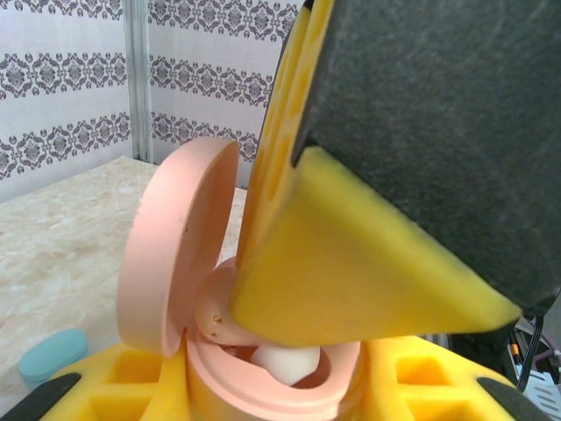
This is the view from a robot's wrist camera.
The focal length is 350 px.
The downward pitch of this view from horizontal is 27 degrees.
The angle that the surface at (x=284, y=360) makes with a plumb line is 38 degrees.
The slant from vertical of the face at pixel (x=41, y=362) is 89 degrees.
